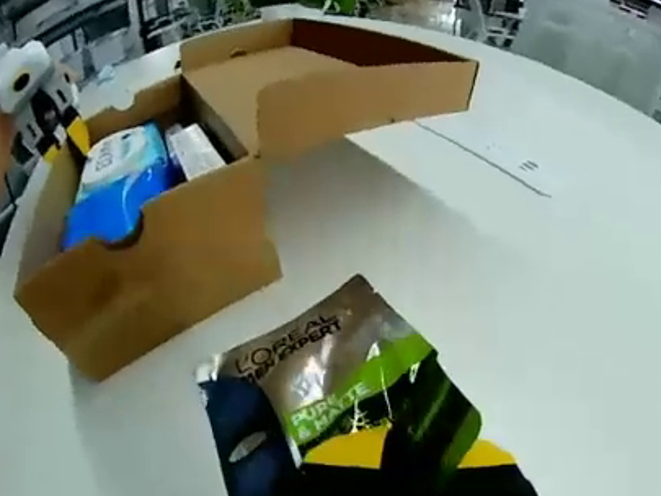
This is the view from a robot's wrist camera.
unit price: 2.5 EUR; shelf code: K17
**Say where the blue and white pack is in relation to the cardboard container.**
The blue and white pack is inside the open cardboard box.

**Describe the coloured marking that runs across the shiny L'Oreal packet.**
A bright green band runs diagonally across it.

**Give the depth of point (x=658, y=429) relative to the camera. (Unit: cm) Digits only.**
11.3

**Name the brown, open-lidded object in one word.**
Box

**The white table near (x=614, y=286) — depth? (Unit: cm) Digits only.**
19.4

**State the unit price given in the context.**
2.5 EUR

